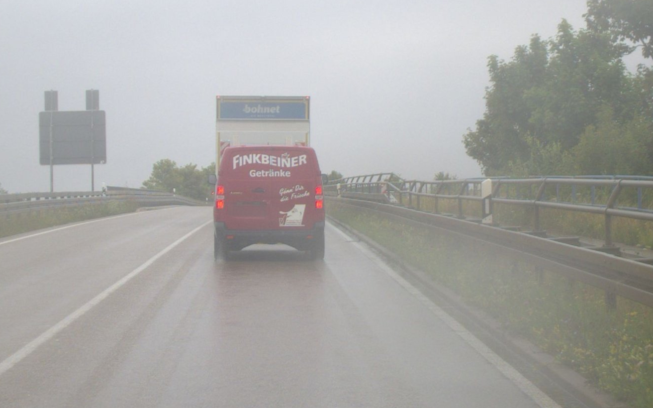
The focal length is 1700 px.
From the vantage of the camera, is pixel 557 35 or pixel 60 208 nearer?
pixel 60 208

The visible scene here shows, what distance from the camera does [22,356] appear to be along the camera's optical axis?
13277 millimetres

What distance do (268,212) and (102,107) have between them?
1982 inches

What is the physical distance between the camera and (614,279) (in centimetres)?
1362

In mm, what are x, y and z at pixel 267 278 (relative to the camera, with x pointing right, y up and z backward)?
(-944, -1194, -27360)

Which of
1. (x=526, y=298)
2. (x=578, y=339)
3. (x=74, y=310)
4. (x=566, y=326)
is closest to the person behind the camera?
(x=578, y=339)

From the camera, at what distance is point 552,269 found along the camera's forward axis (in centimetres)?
1909

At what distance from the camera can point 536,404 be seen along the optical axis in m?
10.9

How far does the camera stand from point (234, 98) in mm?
45452

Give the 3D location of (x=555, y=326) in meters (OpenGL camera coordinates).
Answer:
(1.91, -1.02, -14.31)

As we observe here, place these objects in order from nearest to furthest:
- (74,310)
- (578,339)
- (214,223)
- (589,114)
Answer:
(578,339)
(74,310)
(214,223)
(589,114)

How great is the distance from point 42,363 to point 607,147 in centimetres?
3330

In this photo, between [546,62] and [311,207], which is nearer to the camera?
[311,207]

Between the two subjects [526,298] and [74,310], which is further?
[74,310]

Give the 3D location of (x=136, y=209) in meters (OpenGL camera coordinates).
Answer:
(-7.63, -0.21, -68.02)

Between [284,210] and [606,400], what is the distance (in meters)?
16.7

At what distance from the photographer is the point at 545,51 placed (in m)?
62.5

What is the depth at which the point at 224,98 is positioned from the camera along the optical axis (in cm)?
4530

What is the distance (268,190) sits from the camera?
27.3 metres

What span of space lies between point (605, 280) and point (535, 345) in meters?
0.86

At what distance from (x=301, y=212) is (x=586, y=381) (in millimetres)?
15871

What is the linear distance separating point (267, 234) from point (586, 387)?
628 inches

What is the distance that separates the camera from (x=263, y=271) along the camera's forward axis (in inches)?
975
